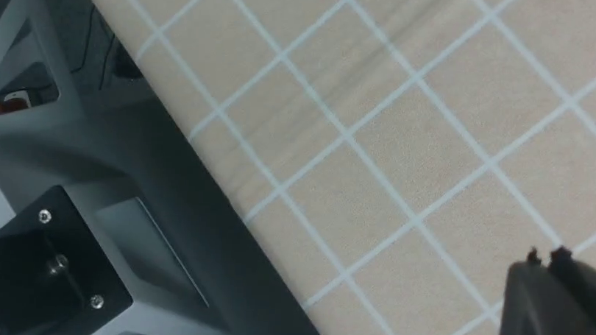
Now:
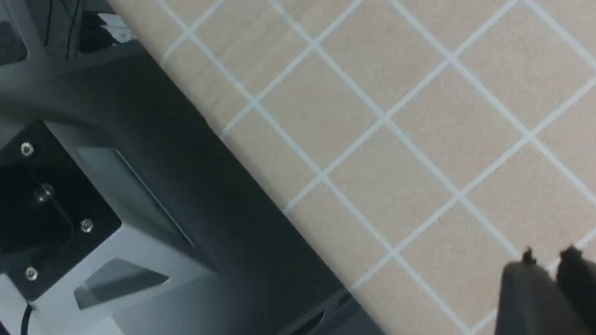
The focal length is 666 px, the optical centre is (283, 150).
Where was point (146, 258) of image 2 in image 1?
[157, 328]
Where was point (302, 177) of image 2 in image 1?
[324, 274]
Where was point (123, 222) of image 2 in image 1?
[135, 299]
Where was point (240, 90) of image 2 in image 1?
[267, 176]
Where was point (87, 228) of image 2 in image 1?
[97, 304]
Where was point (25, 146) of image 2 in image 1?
[43, 213]
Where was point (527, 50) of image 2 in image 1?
[573, 162]
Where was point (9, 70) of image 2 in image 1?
[38, 112]
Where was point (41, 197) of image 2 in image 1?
[54, 269]
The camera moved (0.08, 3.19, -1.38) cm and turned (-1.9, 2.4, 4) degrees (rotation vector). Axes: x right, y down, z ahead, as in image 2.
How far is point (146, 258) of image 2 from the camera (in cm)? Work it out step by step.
In image 1: (157, 328)
Lens distortion: small
With the camera's turn undone = (157, 328) rotated by (1.9, -2.4, -4) degrees = (141, 315)
Disparity in y = 315 − 258 = 57 px
Pixels from centre = 315 − 150 = 165 px
Depth = (focal length × move down − pixels from centre × move ahead) ÷ disparity = (666 × 3.19 − 165 × (-1.38)) ÷ 57 = (2124.54 − (-227.7)) ÷ 57 = 2352.24 ÷ 57 = 41.3 cm
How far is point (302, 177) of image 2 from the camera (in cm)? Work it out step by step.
In image 1: (324, 274)
Lens distortion: small
With the camera's turn undone = (324, 274) rotated by (1.9, -2.4, -4) degrees = (304, 249)
Disparity in y = 249 − 177 = 72 px
Pixels from centre = 249 − 150 = 99 px
Depth = (focal length × move down − pixels from centre × move ahead) ÷ disparity = (666 × 3.19 − 99 × (-1.38)) ÷ 72 = (2124.54 − (-136.62)) ÷ 72 = 2261.16 ÷ 72 = 31.4 cm
